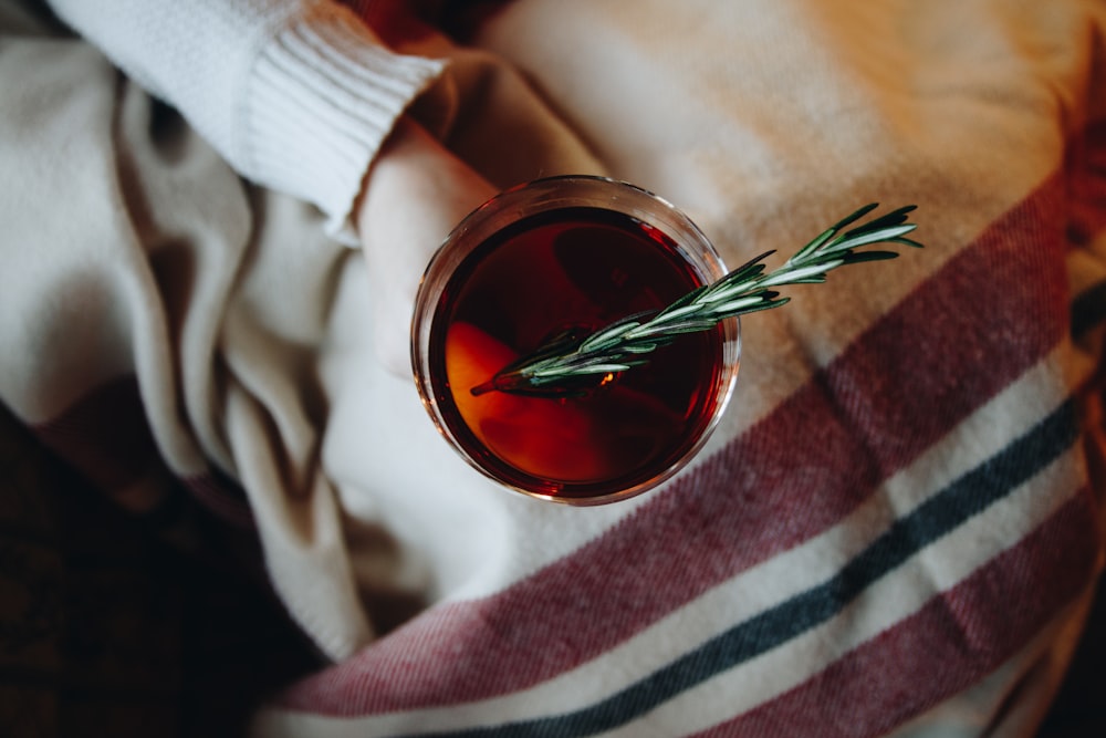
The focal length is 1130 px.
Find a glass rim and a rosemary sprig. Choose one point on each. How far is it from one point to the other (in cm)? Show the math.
Glass rim: at (553, 201), depth ≈ 30.5 cm
Rosemary sprig: at (697, 309), depth ≈ 25.6 cm
Offset in the image plane ≈ 4.5 cm
Depth offset = 30.5 - 25.6 = 4.9 cm
Total distance = √(offset in the image plane² + depth offset²) = √(4.5² + 4.9²) = 6.7 cm
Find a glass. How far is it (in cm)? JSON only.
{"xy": [557, 293], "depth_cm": 29.8}
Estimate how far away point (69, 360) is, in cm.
37.5
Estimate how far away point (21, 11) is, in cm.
38.4
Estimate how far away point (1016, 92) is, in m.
0.379
